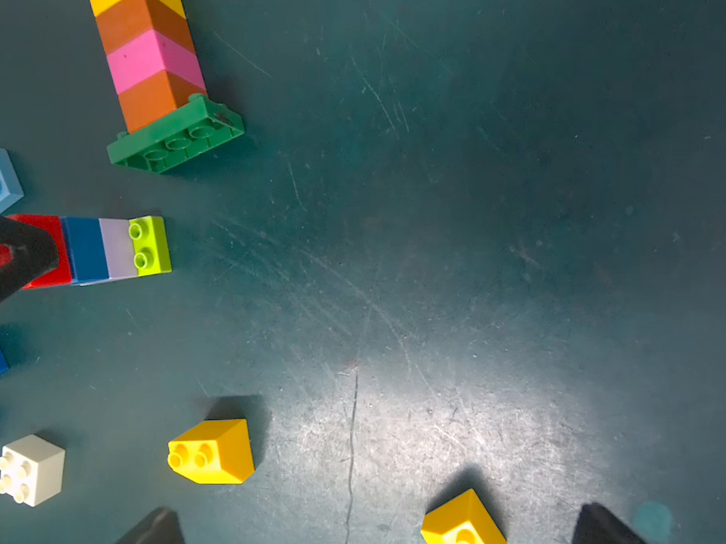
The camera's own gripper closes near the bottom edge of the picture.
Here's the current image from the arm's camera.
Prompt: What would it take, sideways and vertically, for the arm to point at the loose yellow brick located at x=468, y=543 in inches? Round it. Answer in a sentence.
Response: The offset is 2 in right and 3 in down.

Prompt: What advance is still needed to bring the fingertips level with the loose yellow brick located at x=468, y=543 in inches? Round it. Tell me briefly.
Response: Approximately 2 in.

